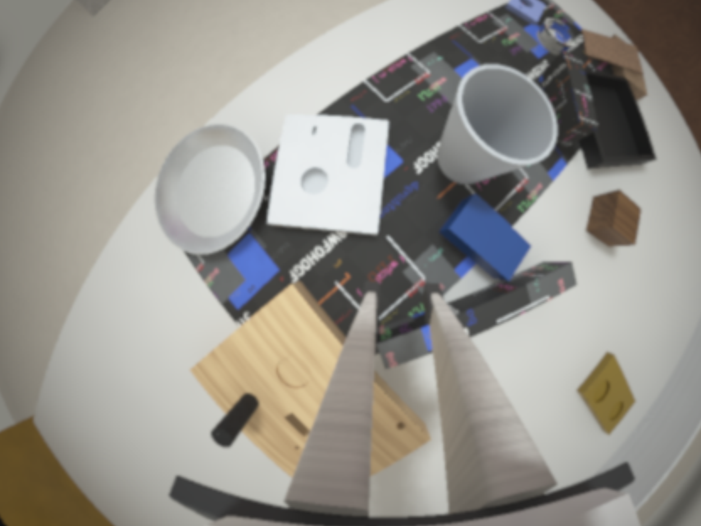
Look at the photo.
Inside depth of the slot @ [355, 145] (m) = 0.014 metres
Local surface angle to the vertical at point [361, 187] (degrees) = 90 deg
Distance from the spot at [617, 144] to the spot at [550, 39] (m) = 0.168 metres
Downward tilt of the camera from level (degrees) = 87 deg
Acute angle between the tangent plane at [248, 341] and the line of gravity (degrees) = 90 deg
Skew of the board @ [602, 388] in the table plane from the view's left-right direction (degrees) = 48 deg
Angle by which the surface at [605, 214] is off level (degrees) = 89 deg
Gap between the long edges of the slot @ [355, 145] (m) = 0.014 metres
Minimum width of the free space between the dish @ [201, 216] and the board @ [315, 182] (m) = 0.008 metres
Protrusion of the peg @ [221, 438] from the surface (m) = 0.065 metres
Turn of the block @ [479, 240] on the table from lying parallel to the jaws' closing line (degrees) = 37 deg
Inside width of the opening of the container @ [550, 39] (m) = 0.047 metres
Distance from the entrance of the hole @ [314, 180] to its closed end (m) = 0.013 metres
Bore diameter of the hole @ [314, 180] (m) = 0.025 metres
